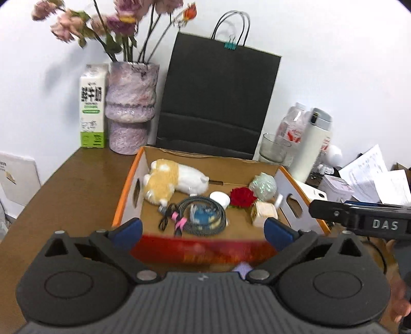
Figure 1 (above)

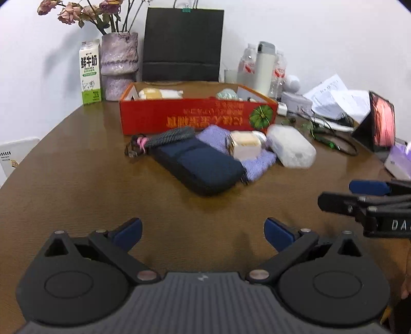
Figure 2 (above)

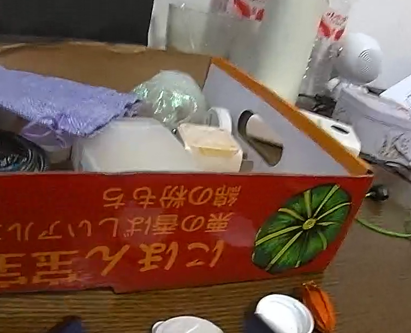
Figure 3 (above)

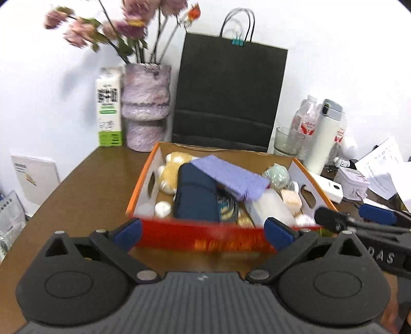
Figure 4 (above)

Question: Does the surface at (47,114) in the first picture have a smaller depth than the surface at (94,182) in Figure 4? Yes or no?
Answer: no

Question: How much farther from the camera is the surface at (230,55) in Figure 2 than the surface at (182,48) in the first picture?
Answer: 280 mm

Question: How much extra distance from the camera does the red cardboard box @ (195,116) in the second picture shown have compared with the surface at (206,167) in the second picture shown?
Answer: 124 mm

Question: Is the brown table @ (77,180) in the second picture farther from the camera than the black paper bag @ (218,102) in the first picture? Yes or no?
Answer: no

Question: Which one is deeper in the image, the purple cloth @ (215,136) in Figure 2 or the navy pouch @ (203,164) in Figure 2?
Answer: the purple cloth

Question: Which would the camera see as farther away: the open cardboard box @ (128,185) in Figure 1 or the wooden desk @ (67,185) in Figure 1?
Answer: the wooden desk

